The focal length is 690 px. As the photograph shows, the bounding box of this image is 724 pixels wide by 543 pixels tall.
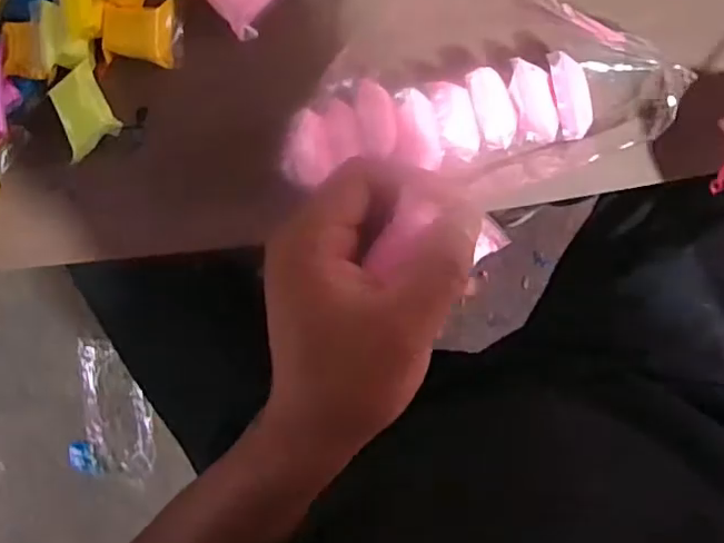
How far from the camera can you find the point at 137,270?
54.3 centimetres

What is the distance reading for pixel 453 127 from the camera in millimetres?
412

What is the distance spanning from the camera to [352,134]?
42.1cm

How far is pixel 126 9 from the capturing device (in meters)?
0.461

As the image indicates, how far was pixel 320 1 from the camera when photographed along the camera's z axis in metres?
0.460

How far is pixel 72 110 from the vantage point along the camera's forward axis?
1.549 feet

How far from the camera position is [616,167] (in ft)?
1.413

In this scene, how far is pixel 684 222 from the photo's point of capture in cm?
49.5

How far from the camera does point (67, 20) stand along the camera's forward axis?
0.439 meters
